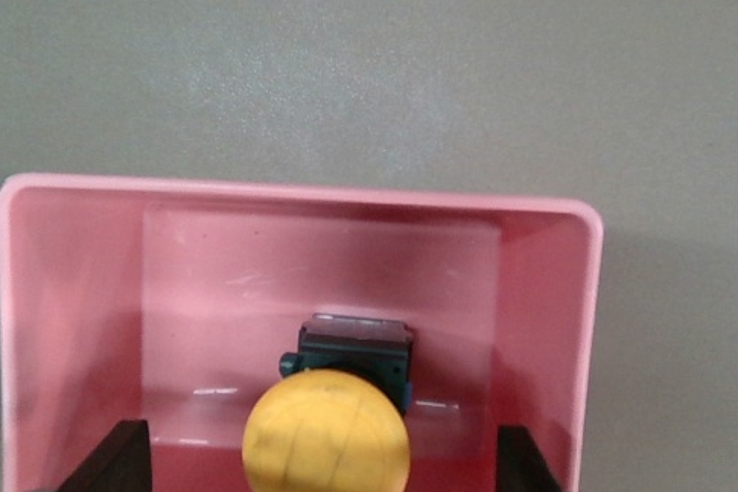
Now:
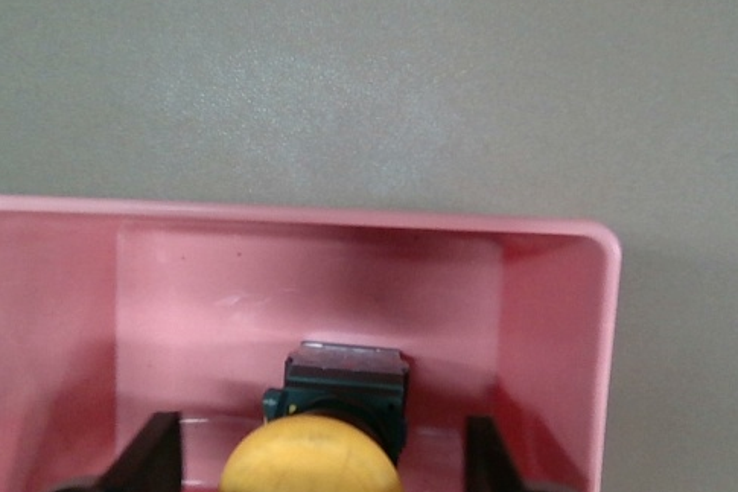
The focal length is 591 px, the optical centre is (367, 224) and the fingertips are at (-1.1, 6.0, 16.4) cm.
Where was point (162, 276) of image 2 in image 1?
[184, 253]
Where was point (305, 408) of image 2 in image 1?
[318, 368]
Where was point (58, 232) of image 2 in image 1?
[94, 210]
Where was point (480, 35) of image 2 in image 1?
[481, 31]
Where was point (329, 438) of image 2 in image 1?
[342, 389]
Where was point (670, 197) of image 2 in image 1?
[656, 182]
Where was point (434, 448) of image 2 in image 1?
[437, 415]
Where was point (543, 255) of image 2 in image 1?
[536, 233]
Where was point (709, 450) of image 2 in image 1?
[689, 417]
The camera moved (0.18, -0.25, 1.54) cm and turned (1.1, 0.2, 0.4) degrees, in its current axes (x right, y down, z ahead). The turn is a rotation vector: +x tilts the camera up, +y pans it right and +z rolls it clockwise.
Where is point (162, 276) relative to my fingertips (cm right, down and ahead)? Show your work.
In image 1: (184, 253)
Lens distortion: small
Without the rotation = (184, 253) rotated by (-1.1, -0.2, -0.4) degrees = (182, 266)
Parallax in x = 182 - 162 = 20 px
Pixels from centre = 182 - 367 = -185 px
Depth = (focal length * move right - pixels from centre * move ahead) / parallax = (591 * 0.18 - (-185) * 1.54) / 20 = (106.38 - (-284.9)) / 20 = 391.28 / 20 = 19.6 cm
Right of the camera = (x - centre x) * depth / focal length = (162 - 367) * 19.6 / 591 = -6.8 cm
Down from the camera = (y - centre y) * depth / focal length = (276 - 224) * 19.6 / 591 = 1.7 cm
From the fingertips = (right, down, depth) - fingertips = (-6.8, 1.7, 19.6) - (-1.1, 6.0, 16.4) = (-5.7, -4.3, 3.2) cm
Between the fingers? no
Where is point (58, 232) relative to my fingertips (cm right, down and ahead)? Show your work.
In image 1: (94, 210)
Lens distortion: small
Without the rotation = (94, 210) rotated by (-1.1, -0.2, -0.4) degrees = (92, 223)
Parallax in x = 92 - 58 = 34 px
Pixels from centre = 92 - 367 = -275 px
Depth = (focal length * move right - pixels from centre * move ahead) / parallax = (591 * 0.18 - (-275) * 1.54) / 34 = (106.38 - (-423.5)) / 34 = 529.88 / 34 = 15.6 cm
Right of the camera = (x - centre x) * depth / focal length = (58 - 367) * 15.6 / 591 = -8.2 cm
Down from the camera = (y - centre y) * depth / focal length = (232 - 224) * 15.6 / 591 = 0.2 cm
From the fingertips = (right, down, depth) - fingertips = (-8.2, 0.2, 15.6) - (-1.1, 6.0, 16.4) = (-7.1, -5.8, -0.8) cm
Between the fingers? no
